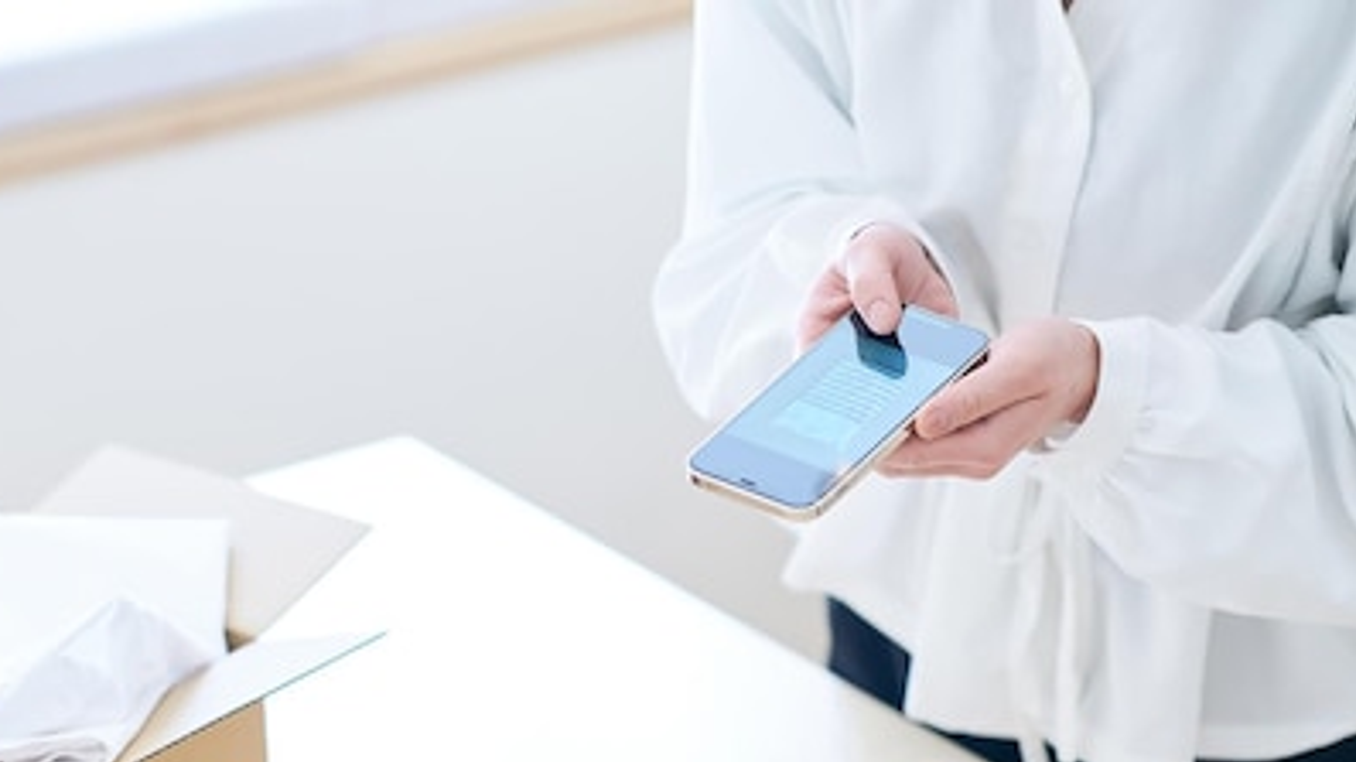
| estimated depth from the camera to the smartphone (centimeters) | 205 |
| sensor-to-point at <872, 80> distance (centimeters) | 229 |
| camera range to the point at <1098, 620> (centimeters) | 229 |
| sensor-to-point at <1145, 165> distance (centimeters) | 222 |
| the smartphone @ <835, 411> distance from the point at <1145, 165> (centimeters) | 27 |
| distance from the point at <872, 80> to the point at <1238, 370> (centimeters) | 29 |
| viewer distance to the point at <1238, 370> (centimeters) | 212 |
